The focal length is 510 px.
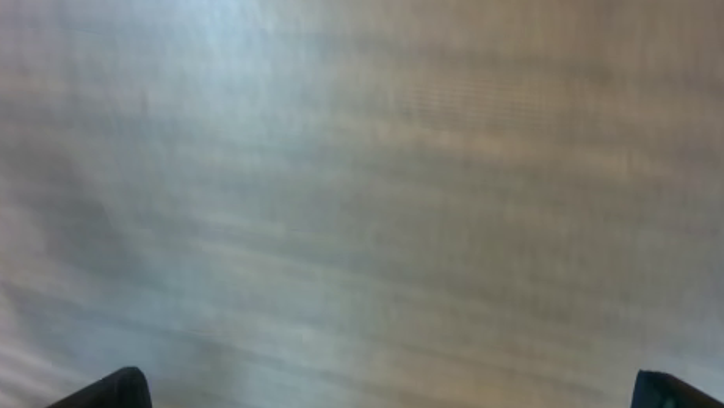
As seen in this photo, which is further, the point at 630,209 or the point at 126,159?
the point at 126,159

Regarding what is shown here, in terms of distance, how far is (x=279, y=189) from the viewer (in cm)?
32.8

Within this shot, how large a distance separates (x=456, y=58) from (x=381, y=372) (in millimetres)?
202

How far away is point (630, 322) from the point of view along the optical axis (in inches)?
10.73

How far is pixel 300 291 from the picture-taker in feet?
1.112

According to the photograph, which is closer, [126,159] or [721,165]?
[721,165]

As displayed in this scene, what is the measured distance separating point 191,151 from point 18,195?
16.3cm

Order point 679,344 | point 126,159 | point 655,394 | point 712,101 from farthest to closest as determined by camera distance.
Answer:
point 126,159 → point 679,344 → point 712,101 → point 655,394

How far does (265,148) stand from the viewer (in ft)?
1.065

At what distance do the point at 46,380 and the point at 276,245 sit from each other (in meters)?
0.262

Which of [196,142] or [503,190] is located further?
[196,142]

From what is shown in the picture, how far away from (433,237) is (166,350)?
226 millimetres

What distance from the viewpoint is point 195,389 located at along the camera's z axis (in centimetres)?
38.8

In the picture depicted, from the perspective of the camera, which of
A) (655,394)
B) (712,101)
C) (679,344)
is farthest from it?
(679,344)

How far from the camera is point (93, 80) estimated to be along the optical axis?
357mm

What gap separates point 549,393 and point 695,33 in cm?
21.2

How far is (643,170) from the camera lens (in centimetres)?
25.5

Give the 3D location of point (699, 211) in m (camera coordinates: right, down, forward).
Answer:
(0.175, 0.004, 0.249)

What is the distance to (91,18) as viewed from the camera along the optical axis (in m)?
0.347

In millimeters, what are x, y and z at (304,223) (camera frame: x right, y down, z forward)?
(-36, 12, 327)

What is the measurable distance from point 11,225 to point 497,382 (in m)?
0.382

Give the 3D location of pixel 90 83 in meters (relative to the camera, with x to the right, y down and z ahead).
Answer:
(-0.184, -0.082, 0.359)

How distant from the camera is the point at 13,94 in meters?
0.383
